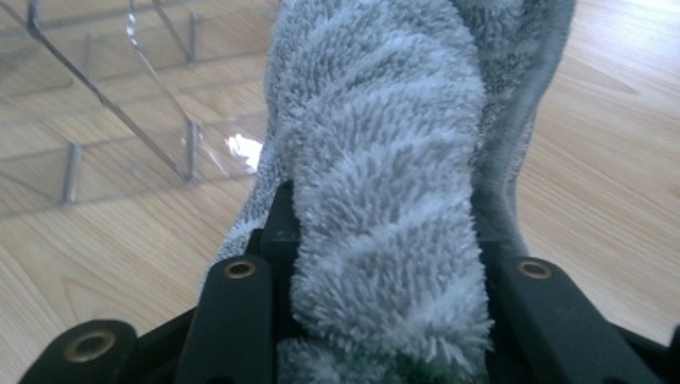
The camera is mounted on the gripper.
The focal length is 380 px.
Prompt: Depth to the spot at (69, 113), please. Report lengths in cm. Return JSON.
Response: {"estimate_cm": 25.7}

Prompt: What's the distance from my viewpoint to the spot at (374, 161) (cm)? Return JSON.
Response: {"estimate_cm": 7.5}

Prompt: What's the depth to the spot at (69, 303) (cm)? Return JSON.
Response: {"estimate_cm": 20.4}

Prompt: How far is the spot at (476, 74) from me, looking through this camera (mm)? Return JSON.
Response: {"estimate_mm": 80}

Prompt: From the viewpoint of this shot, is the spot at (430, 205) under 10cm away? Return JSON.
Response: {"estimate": true}

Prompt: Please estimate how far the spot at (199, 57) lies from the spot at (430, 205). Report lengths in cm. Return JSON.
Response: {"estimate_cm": 25.1}

